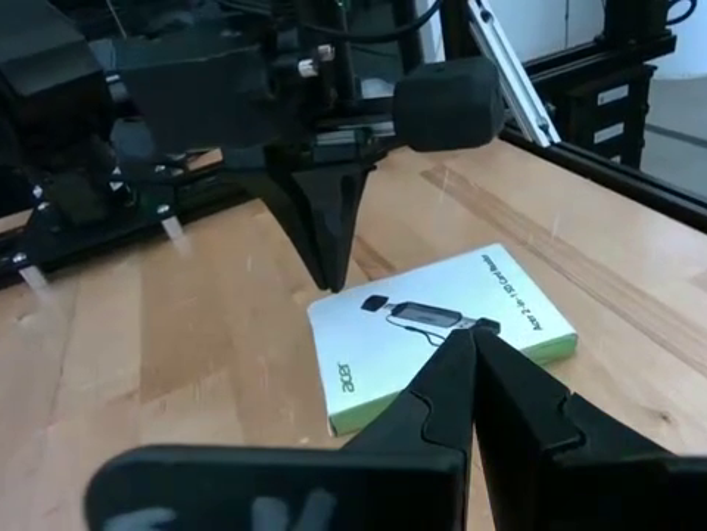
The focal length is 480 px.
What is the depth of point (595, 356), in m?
0.225
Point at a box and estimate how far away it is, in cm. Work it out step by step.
Pixel: (382, 323)
Endpoints: (319, 371), (542, 293)
Apparent span = √((542 − 319)² + (371 − 293)²) = 236 px
Physical span ≈ 11.7 cm
Depth = focal length × physical span ÷ apparent span = 480 × 11.7 ÷ 236 = 23.8 cm
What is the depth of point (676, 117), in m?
2.224
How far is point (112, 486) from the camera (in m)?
0.036
